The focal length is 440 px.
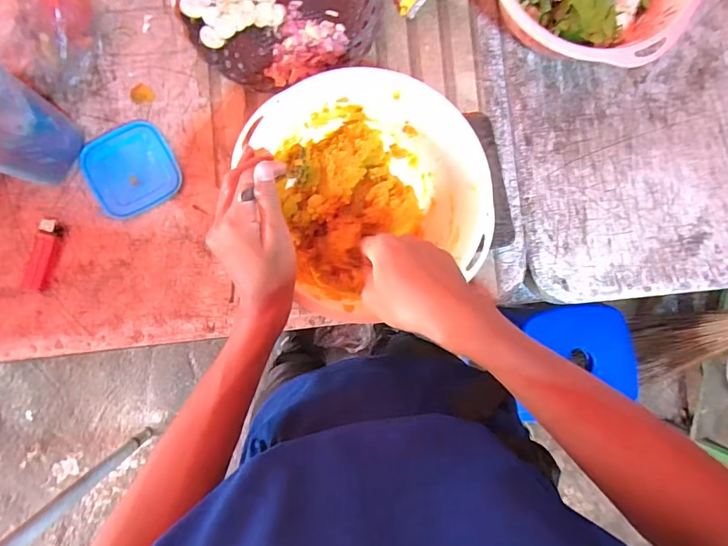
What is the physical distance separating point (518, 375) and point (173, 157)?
45.7cm

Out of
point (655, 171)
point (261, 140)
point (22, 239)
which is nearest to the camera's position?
point (261, 140)

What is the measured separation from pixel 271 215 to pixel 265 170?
3.8 centimetres

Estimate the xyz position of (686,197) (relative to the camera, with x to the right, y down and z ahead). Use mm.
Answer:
(421, -99, 569)

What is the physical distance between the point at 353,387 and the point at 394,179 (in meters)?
0.246

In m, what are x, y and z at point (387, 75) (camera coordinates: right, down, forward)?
(0.024, -0.200, 0.440)

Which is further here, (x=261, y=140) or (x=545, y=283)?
(x=545, y=283)

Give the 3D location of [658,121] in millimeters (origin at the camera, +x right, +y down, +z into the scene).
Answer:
(387, -199, 572)

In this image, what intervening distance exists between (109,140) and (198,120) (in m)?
0.106

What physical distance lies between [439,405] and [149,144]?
1.462 ft

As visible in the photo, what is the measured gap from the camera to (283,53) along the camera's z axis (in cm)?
53.3

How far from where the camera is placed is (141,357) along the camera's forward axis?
1313mm

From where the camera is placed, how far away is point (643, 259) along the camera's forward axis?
56.4cm

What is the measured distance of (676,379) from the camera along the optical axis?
1484 millimetres

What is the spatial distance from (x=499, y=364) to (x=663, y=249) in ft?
1.343

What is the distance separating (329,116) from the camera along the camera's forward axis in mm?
474

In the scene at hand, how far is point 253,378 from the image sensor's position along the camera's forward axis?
1.213 feet

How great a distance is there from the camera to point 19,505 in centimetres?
128.5

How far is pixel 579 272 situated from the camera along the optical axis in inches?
21.97

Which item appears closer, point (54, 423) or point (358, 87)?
point (358, 87)

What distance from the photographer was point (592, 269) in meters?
0.561

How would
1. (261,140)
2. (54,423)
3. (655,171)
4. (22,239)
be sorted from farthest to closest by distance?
1. (54,423)
2. (655,171)
3. (22,239)
4. (261,140)
